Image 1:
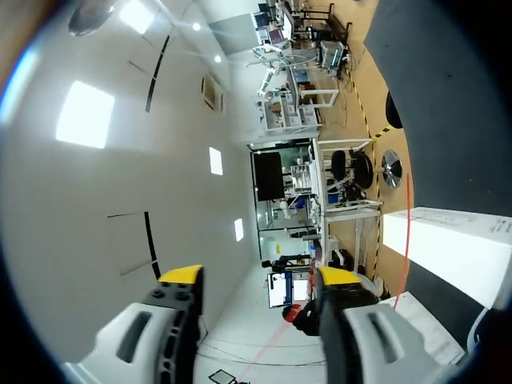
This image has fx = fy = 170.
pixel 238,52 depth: 4.3 m
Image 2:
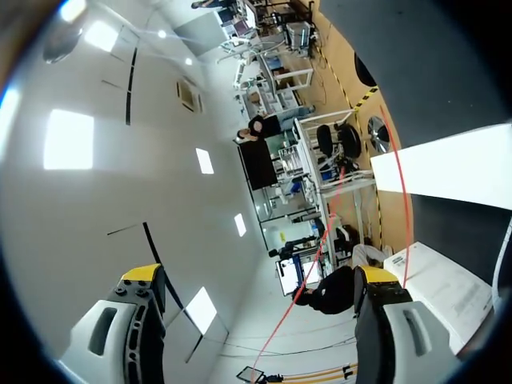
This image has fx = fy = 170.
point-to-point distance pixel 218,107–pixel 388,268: 5.3 m
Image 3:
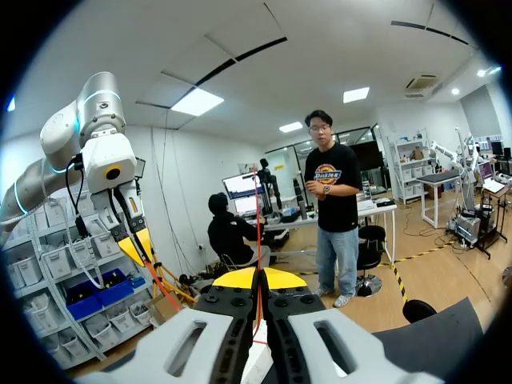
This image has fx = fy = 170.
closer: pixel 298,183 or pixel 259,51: Pixel 259,51
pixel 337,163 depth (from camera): 1.1 m
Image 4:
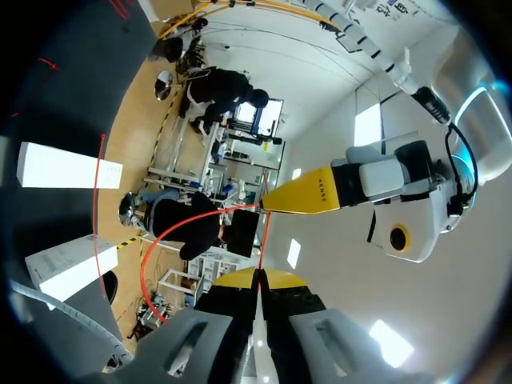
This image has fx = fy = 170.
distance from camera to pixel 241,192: 3.1 m
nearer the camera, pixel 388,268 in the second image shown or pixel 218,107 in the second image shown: Pixel 388,268 in the second image shown
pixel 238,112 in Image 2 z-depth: 4.4 m
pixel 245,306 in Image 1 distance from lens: 3.2 m
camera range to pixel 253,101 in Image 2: 4.0 m
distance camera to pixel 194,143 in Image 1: 2.8 m
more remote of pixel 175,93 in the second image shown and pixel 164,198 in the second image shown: Pixel 175,93 in the second image shown
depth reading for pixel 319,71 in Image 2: 1.9 m
